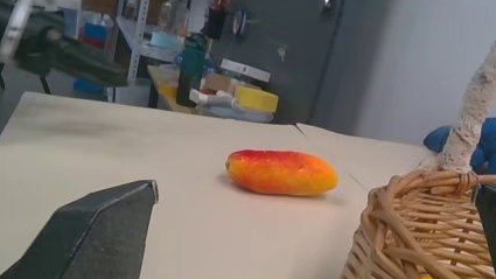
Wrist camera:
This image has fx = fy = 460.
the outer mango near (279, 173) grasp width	0.041 meters
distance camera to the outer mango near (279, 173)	0.440 meters
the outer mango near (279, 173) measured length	0.112 meters
